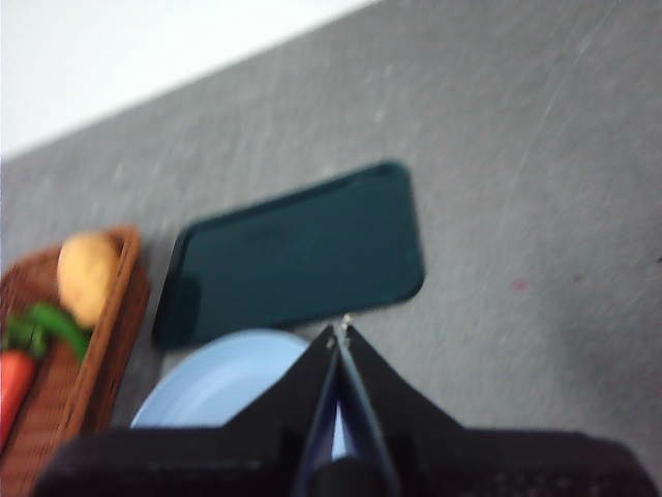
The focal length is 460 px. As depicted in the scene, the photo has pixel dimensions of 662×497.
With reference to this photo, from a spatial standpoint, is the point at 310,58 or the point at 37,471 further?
the point at 310,58

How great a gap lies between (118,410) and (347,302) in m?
0.23

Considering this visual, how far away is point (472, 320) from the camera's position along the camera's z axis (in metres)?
0.33

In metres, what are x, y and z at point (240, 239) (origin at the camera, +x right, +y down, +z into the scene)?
(-0.100, -0.007, 0.473)

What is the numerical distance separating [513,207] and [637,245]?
0.294ft

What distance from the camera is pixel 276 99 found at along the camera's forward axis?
61.8cm

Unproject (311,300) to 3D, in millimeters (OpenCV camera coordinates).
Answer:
(-23, 45, 391)

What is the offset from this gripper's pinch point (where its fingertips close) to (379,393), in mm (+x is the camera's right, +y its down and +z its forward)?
(7, -1, -33)

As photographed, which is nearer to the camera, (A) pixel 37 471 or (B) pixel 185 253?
(A) pixel 37 471

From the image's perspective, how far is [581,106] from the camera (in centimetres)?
40.4

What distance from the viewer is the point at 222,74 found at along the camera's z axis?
2.402 ft

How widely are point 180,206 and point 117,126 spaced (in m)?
0.32

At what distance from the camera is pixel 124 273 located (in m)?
0.43

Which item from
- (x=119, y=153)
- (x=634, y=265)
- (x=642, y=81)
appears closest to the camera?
(x=634, y=265)

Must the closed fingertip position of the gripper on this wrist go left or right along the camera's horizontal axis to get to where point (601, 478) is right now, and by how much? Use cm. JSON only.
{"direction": "right", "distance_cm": 2.9}

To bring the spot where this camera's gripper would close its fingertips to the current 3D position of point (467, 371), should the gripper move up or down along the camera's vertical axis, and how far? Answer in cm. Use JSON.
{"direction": "down", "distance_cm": 5.4}

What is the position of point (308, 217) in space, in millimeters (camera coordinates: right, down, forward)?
(-30, -28, 452)

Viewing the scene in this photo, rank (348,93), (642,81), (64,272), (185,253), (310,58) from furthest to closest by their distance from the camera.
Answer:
(310,58) > (348,93) > (185,253) > (64,272) > (642,81)

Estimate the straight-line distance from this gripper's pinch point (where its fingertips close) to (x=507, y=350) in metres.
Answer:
0.22

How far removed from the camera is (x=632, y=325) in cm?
29.0

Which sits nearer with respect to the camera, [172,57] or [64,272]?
[64,272]

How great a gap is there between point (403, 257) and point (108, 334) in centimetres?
25.6

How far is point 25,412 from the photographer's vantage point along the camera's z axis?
1.479 feet

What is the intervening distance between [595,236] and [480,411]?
0.15 metres

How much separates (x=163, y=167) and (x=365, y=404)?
0.61 m

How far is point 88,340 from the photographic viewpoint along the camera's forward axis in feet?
1.46

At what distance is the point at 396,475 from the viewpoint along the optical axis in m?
0.07
